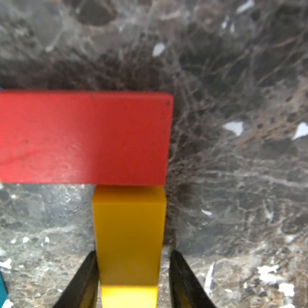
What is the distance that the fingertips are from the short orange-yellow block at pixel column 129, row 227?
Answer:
about 1.4 in
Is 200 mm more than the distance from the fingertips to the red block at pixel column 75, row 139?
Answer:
yes
